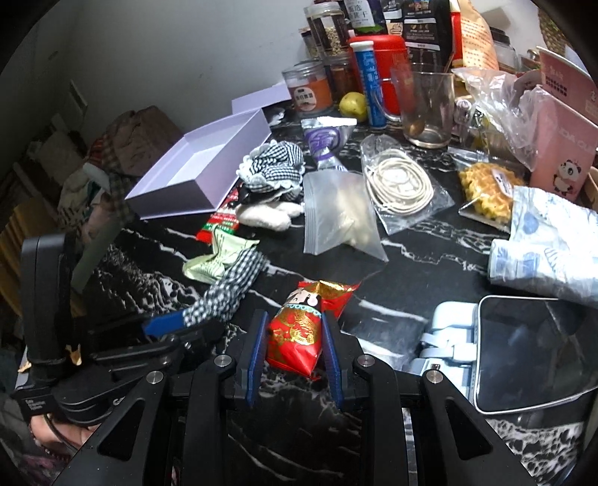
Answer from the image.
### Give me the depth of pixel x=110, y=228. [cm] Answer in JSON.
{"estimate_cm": 87.8}

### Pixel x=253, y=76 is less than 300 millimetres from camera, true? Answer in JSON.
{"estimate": false}

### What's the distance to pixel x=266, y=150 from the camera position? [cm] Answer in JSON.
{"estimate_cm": 22.9}

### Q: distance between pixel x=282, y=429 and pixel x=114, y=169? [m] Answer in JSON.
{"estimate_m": 1.003}

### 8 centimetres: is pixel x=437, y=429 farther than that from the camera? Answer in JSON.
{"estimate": false}

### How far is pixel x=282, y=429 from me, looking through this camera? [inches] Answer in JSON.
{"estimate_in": 5.0}

